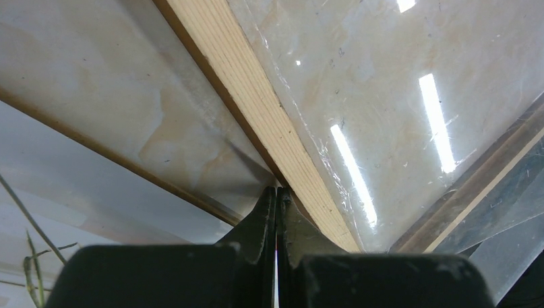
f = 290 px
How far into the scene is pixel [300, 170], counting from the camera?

0.128 metres

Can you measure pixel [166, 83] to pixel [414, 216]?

0.237 metres

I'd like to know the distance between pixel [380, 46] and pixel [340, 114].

0.040 metres

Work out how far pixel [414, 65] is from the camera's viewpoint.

0.169 metres

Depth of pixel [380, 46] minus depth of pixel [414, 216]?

-0.106 metres

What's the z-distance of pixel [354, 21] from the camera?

0.135 metres

